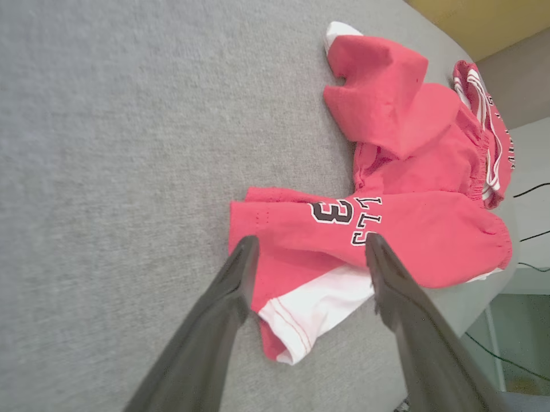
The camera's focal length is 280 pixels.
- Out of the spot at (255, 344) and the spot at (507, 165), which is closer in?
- The spot at (255, 344)
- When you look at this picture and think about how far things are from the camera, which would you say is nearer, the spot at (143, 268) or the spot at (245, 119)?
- The spot at (143, 268)
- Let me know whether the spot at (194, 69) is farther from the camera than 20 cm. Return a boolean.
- False
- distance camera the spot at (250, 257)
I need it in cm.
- 9.4 cm
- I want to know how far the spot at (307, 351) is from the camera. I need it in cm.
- 14.1 cm
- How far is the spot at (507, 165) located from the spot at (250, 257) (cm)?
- 50.7 cm
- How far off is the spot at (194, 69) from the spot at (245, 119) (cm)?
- 3.7 cm
